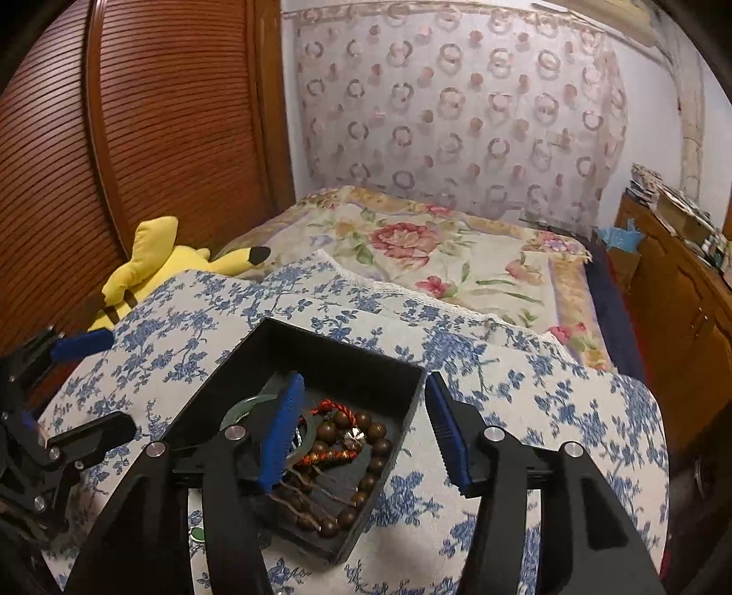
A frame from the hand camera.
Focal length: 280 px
I'd like the distance from the camera to the surface at <535, 213>. (in cm) -> 161.0
which is nearer, the surface at <417, 95> or the surface at <485, 310> -> surface at <485, 310>
What's the range from the camera to the surface at <481, 344>, in cm? -> 25.5
Depth estimate for the surface at <274, 253>, please. (in cm) -> 87.0
Need the closer of the surface at <396, 348> and the surface at <600, 318> to the camera. -> surface at <396, 348>
